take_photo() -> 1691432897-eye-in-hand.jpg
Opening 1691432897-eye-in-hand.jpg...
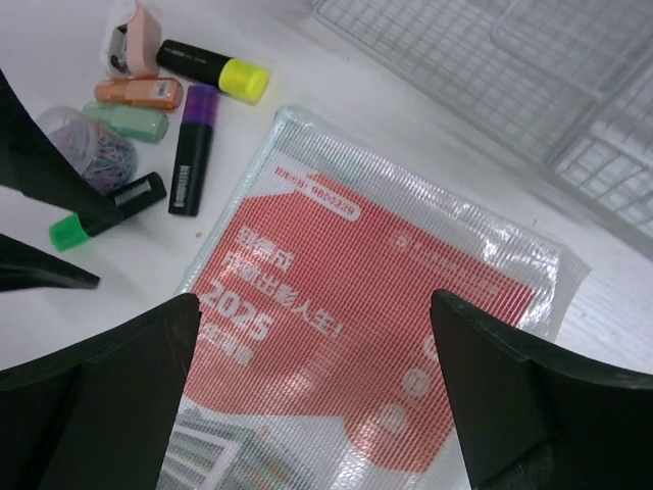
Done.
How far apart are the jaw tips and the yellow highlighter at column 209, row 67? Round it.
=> About 0.25 m.
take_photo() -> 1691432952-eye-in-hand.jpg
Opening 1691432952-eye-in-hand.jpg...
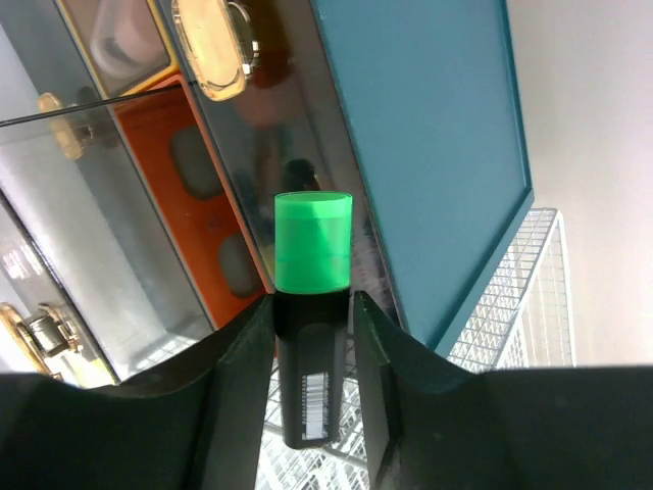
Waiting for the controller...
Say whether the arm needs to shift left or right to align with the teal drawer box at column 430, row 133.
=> Right.
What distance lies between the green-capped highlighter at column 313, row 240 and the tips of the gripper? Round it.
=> About 0.03 m.
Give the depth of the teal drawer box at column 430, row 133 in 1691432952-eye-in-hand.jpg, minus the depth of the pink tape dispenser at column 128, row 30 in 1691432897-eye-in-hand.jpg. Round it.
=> -0.14 m.
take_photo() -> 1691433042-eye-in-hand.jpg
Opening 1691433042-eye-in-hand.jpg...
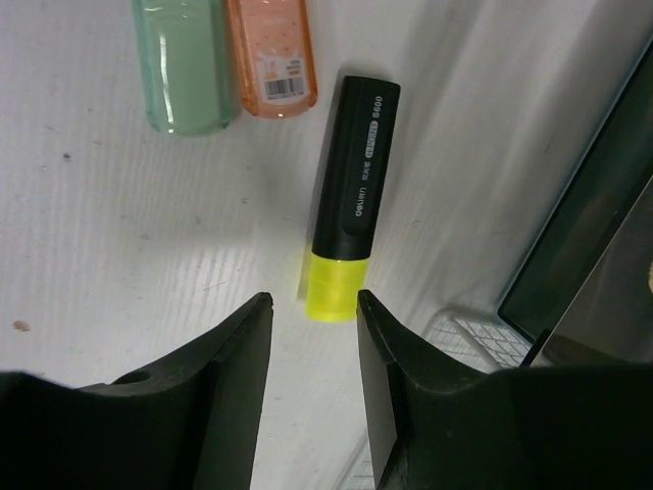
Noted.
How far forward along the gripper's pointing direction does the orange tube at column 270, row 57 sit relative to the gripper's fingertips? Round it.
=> About 0.05 m.
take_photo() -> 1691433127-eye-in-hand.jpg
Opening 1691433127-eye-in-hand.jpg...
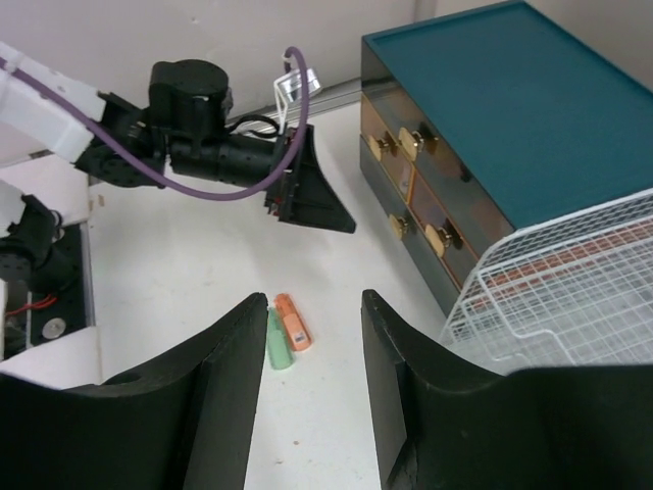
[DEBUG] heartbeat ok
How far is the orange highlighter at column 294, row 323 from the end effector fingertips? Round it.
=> About 0.38 m.
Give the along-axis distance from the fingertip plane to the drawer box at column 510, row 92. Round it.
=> About 0.32 m.
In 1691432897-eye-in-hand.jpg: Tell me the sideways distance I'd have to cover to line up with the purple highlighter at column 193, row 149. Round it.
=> Left 0.10 m.
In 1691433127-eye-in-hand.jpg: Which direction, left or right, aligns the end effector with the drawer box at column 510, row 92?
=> Right.
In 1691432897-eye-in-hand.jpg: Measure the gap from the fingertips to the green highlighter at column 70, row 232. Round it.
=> About 0.27 m.
